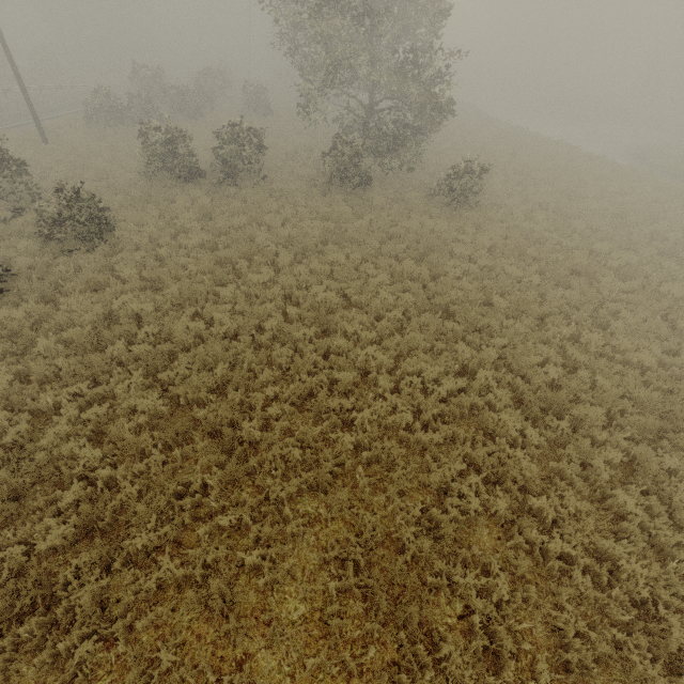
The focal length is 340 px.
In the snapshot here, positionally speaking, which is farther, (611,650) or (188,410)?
(188,410)

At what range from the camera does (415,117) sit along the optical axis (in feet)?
56.5

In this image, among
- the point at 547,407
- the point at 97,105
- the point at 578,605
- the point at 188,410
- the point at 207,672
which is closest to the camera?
the point at 207,672

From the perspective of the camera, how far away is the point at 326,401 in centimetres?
766

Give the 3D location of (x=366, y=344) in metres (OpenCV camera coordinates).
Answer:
(0.67, 0.07, 9.59)

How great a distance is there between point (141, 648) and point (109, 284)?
9.71 m

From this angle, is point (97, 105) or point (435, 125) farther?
point (97, 105)

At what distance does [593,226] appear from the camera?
16609 mm

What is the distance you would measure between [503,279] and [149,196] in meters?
16.2

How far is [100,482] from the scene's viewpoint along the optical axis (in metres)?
6.16

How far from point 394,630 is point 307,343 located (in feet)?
20.1

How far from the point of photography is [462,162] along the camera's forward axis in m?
16.1

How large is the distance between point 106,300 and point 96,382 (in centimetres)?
281

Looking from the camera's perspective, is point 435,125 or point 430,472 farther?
point 435,125

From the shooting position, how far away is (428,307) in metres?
10.4

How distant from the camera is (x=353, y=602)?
523 cm

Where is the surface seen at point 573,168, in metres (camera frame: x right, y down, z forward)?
(16.16, -12.13, 23.89)

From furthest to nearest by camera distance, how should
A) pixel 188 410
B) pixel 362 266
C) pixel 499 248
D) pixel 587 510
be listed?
pixel 499 248 → pixel 362 266 → pixel 188 410 → pixel 587 510

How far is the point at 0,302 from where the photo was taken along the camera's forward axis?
30.7 ft

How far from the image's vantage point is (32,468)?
244 inches

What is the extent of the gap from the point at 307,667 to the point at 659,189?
30.6m
